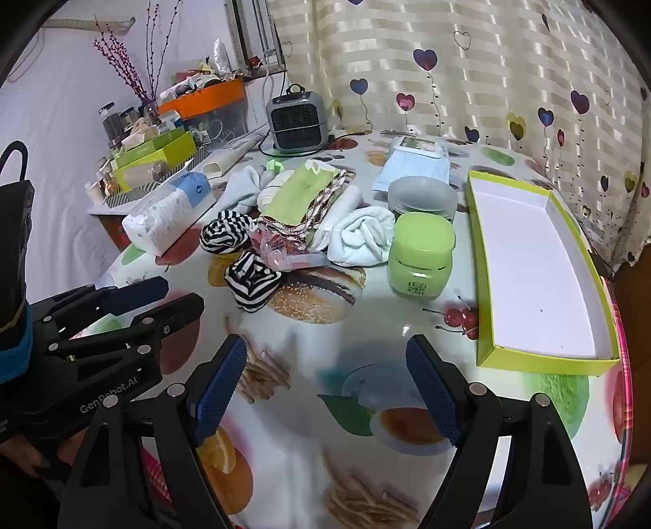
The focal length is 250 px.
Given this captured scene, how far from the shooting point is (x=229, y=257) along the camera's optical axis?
0.924ft

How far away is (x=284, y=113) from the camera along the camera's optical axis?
419 millimetres

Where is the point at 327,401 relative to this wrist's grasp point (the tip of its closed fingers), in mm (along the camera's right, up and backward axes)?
(1, -52, -29)

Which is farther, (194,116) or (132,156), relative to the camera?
(194,116)

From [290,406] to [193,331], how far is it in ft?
0.40

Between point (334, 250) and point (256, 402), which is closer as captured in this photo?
point (256, 402)

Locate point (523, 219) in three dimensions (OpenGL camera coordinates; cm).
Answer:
(27.2, 7.3, -25.7)

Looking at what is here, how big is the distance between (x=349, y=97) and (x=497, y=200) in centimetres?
47.3

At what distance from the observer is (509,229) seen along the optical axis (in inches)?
9.73

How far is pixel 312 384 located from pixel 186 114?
2.678 ft

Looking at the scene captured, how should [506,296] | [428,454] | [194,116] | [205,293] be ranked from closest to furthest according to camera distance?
1. [428,454]
2. [506,296]
3. [205,293]
4. [194,116]

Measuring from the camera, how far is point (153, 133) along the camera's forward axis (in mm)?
525

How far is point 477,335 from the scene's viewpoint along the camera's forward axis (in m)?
0.17

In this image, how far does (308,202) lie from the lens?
240 millimetres

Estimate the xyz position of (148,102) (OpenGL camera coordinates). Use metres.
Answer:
(-0.684, 0.666, -0.619)

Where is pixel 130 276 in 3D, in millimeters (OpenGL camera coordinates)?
(-290, -5, -294)

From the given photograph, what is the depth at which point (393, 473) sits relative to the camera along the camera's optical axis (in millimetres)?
115

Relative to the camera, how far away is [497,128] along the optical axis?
1.499 ft

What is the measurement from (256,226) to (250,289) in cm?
6.4

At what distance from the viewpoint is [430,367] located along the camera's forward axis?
0.09 m

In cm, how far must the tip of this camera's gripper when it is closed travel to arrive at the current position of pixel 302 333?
7.4

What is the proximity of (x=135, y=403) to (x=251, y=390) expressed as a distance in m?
0.12

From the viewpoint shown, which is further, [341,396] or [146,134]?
[146,134]

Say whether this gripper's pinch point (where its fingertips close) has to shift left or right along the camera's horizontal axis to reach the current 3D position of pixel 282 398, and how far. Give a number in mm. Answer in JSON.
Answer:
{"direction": "left", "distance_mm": 31}

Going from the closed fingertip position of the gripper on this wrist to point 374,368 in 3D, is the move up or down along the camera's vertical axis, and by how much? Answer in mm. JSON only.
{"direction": "down", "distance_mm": 33}

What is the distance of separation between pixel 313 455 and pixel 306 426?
0.02 metres

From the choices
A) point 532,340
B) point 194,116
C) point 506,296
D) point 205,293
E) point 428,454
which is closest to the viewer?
point 428,454
